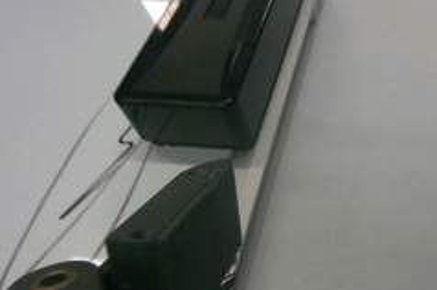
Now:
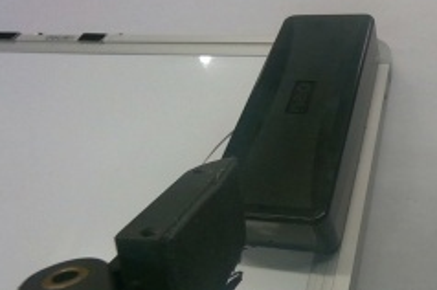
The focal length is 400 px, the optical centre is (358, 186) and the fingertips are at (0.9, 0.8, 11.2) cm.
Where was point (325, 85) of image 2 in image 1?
out of view
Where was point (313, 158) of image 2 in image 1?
[225, 55]
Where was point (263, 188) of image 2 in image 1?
[173, 80]
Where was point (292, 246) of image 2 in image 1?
[204, 144]
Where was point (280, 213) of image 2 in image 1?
[183, 100]
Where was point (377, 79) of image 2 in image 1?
[304, 2]
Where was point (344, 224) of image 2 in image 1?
[259, 124]
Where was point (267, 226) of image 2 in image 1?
[166, 113]
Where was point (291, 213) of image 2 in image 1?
[195, 100]
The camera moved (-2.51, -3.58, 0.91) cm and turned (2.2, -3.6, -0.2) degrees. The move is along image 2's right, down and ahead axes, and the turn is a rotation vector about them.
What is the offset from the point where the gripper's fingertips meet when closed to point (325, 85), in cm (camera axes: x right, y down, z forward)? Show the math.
In image 1: out of view, so can't triangulate
Estimated depth ≈ 17.8 cm
Right of the camera = (x - centre x) * depth / focal length = (325 - 358) * 17.8 / 400 = -1.5 cm
Down from the camera = (y - centre y) * depth / focal length = (85 - 186) * 17.8 / 400 = -4.5 cm
From the fingertips = (right, down, depth) - fingertips = (-1.5, -4.5, 17.8) - (0.9, 0.8, 11.2) = (-2.4, -5.3, 6.6) cm
Between the fingers? no
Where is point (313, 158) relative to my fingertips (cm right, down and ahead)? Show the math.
In image 1: (225, 55)
Lens distortion: small
Corrected for the turn = (225, 55) rotated by (-2.2, 3.6, 0.2) degrees = (254, 74)
Shift in y = 74 - 158 = -84 px
Pixels from centre = 74 - 186 = -112 px
Depth = (focal length * move down - pixels from centre * move ahead) / shift = (400 * (-3.58) - (-112) * 0.91) / (-84) = (-1432 - (-101.92)) / (-84) = -1330.08 / (-84) = 15.8 cm
Right of the camera = (x - centre x) * depth / focal length = (313 - 358) * 15.8 / 400 = -1.8 cm
Down from the camera = (y - centre y) * depth / focal length = (158 - 186) * 15.8 / 400 = -1.1 cm
From the fingertips = (right, down, depth) - fingertips = (-1.8, -1.1, 15.8) - (0.9, 0.8, 11.2) = (-2.7, -1.9, 4.6) cm
Between the fingers? no
